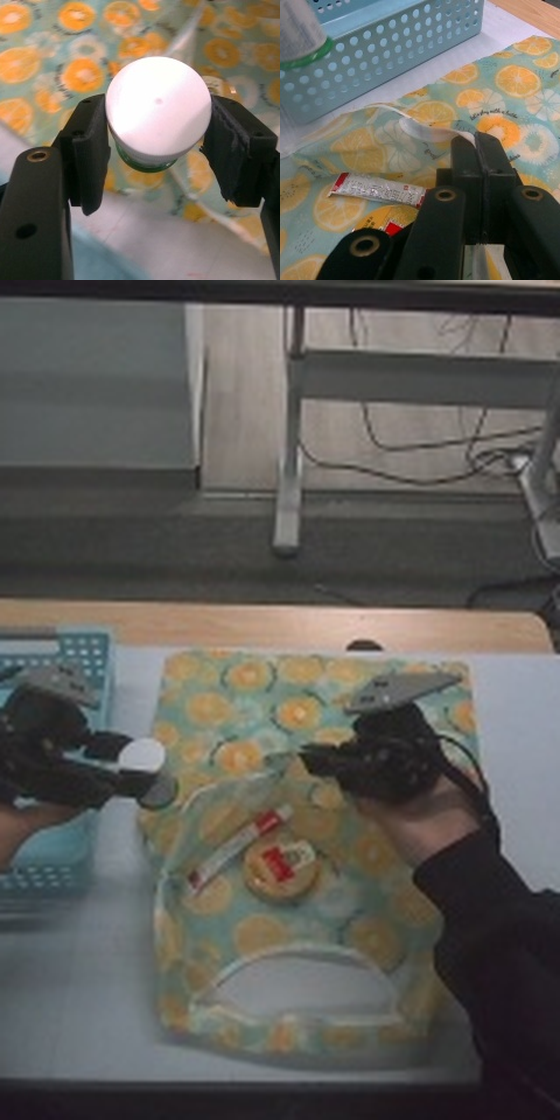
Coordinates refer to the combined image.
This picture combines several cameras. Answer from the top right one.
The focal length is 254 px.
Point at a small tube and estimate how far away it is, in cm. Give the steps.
Location: (378, 189)
Edge pixels: (376, 201), (379, 178)
Span in the image = √((379 − 376)² + (201 − 178)²) = 23 px
True span ≈ 1.9 cm
Depth = focal length × true span ÷ span in the image = 254 × 1.9 ÷ 23 = 21.0 cm
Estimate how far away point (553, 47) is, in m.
0.319
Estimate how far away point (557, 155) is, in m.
0.235
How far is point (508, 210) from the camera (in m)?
0.079
